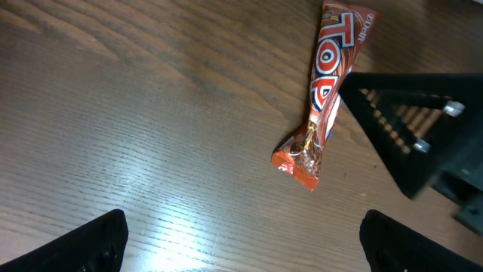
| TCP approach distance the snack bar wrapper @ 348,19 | 167 mm |
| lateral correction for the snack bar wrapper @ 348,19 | Right |
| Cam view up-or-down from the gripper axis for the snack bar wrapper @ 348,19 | Up |
